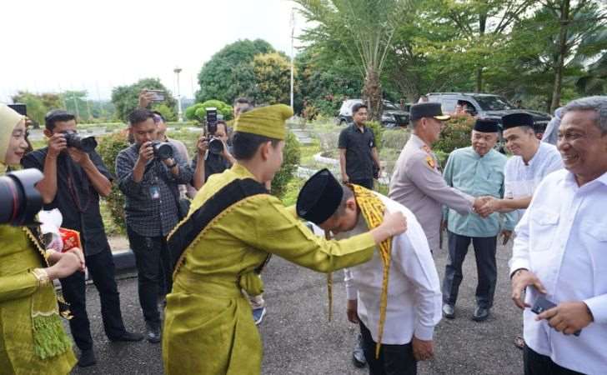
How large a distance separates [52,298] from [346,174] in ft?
15.9

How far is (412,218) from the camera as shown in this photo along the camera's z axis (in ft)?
6.56

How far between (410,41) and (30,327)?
2030 cm

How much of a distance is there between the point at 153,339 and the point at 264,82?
22920 millimetres

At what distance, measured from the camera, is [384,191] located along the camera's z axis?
7895mm

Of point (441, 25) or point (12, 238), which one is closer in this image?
point (12, 238)

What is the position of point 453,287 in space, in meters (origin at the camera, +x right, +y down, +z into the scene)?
(1.43, 0.96, 3.86)

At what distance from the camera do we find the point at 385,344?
2.10m

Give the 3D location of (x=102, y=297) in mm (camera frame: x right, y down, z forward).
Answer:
(-1652, 906, 3328)

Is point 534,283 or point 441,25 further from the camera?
point 441,25

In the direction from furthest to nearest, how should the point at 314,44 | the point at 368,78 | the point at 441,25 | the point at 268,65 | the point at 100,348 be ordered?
the point at 268,65 > the point at 314,44 > the point at 441,25 > the point at 368,78 > the point at 100,348

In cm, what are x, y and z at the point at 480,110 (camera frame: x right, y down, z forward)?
(561, -244, 1284)

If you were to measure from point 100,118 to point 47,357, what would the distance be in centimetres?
3072

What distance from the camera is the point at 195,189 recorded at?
3.96 metres

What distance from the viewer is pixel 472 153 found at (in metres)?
3.77

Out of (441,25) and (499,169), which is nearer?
(499,169)

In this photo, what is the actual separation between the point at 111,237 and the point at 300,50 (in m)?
21.3

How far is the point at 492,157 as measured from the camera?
372 centimetres

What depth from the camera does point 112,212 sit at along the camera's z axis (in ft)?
17.0

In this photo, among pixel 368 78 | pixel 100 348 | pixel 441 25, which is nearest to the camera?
pixel 100 348

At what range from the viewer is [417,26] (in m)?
18.2

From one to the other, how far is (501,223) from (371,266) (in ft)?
8.18

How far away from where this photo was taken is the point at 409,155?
3.21 meters
